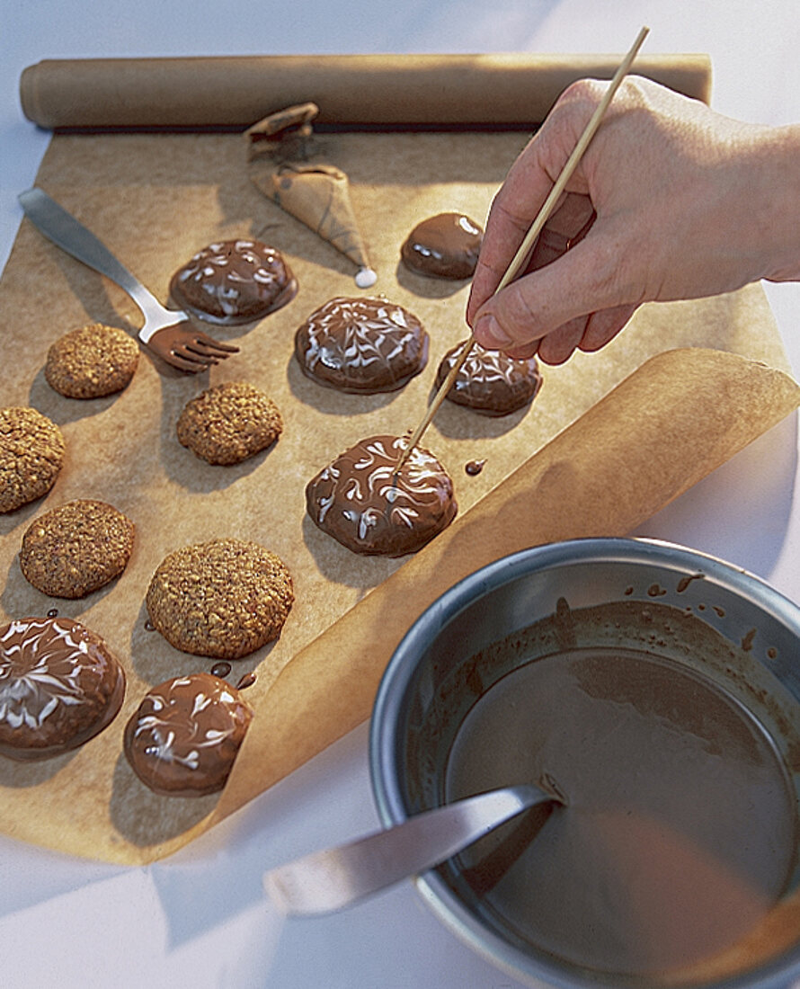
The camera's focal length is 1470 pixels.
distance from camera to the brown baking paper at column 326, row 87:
81.5 centimetres
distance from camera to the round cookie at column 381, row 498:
63.8 centimetres
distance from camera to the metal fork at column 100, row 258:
74.6 centimetres
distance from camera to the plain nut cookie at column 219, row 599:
60.8 centimetres
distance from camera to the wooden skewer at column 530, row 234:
56.1 centimetres
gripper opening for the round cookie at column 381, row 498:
6.5 centimetres
